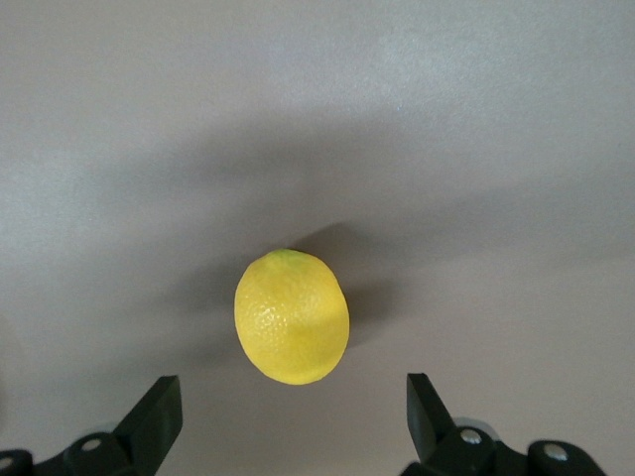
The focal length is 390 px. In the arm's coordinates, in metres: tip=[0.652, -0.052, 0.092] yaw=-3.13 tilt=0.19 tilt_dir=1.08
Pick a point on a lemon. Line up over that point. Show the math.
Lemon: pixel (291, 316)
Going straight down, the gripper lands at: (305, 331)
Gap right in the image ≈ -0.008 m
Gap up in the image ≈ 0.008 m
Image right, in the arm's axes = (cos(yaw), sin(yaw)) = (cos(-3.13), sin(-3.13)) = (-1.000, -0.012)
Image up, in the arm's axes = (-sin(yaw), cos(yaw)) = (0.012, -1.000)
Move = gap right × image right + gap up × image up = -0.008 × (-1.000, -0.012) + 0.008 × (0.012, -1.000) = (0.008, -0.008) m
Goal = tip + move = (0.652, -0.052) + (0.008, -0.008) = (0.660, -0.060) m
Distance to move = √(0.008² + (-0.008)²) = 0.011 m
Lined up before the move (within 0.02 m)? 0.011 < 0.02, so yes
